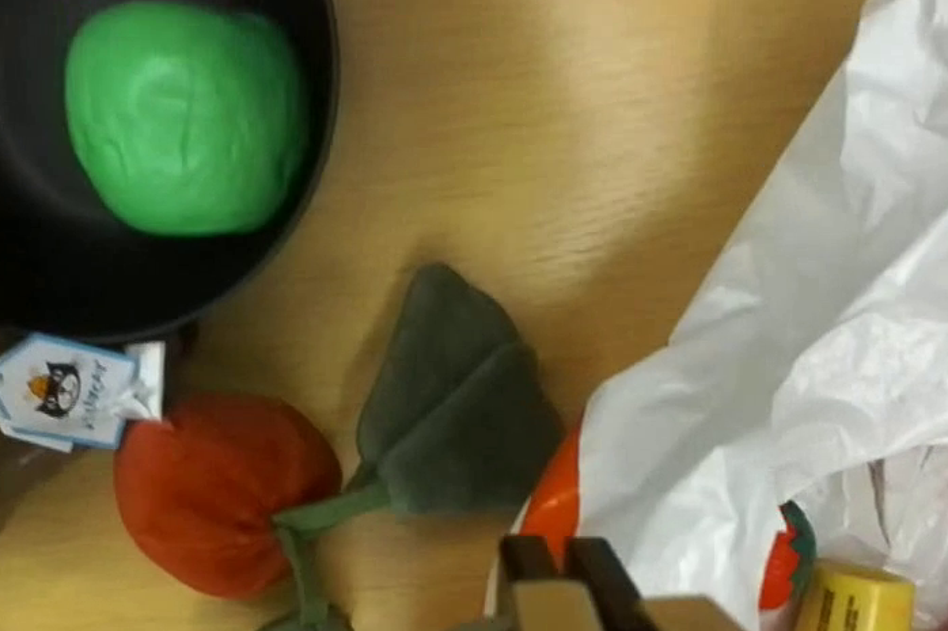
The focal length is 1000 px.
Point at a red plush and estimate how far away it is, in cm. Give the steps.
Position in the image: (224, 495)
Edge pixels: (166, 572), (271, 398)
Apparent size = √((271 - 166)² + (572 - 398)²) = 203 px
Actual size ≈ 7.4 cm
Distance from the camera = focal length · actual size / apparent size = 1000 · 7.4 / 203 = 36.5 cm
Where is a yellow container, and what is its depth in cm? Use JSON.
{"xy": [856, 608], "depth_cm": 37.9}
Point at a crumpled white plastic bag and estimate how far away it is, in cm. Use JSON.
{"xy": [728, 421], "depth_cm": 27.7}
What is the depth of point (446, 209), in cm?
37.9
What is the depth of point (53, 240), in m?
0.38
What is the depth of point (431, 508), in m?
0.36
